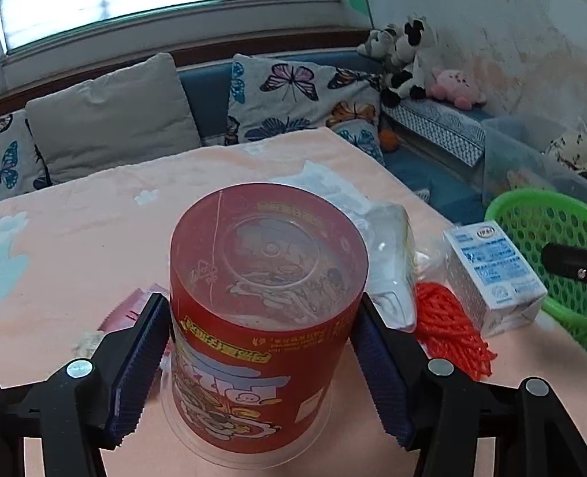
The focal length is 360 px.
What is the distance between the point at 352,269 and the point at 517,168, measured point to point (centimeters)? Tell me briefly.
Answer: It comes to 90.8 centimeters.
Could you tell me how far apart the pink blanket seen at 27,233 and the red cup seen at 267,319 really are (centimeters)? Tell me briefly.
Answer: About 52.1 centimeters, straight-line.
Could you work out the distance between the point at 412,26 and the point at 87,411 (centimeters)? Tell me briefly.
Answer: Close to 146.4 centimeters.
